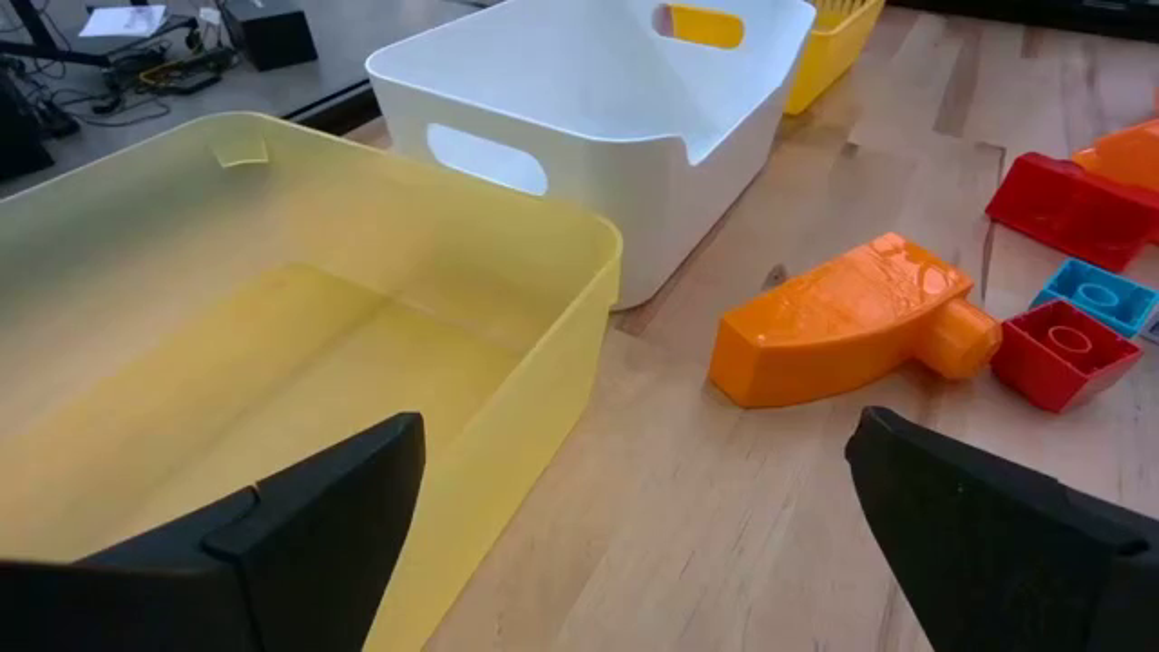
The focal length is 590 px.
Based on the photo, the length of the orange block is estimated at 9.4 centimeters.
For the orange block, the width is 5.0 centimeters.
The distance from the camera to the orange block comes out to 19.9 centimeters.
